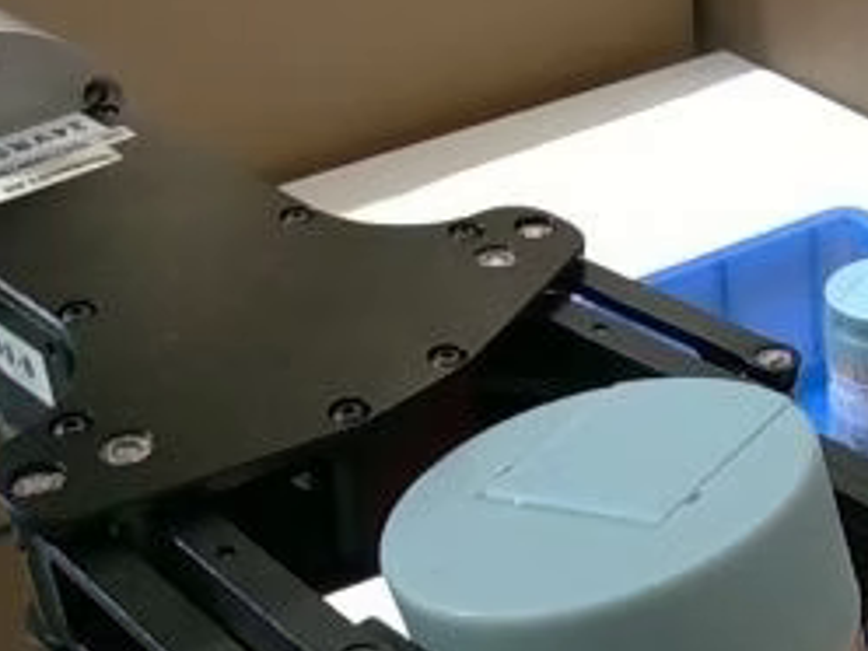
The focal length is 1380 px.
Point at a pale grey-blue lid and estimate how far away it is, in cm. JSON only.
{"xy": [631, 554], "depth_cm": 13.1}
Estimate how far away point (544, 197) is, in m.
0.789
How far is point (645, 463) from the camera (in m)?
0.144
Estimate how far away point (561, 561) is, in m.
0.134
